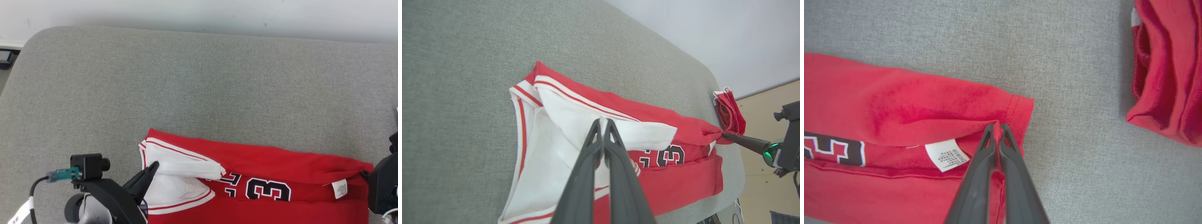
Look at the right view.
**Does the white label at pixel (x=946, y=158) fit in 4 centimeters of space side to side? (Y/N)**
Y

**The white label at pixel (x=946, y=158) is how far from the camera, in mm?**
About 124 millimeters.

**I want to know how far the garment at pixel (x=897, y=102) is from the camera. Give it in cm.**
Looks like 11.8 centimeters.

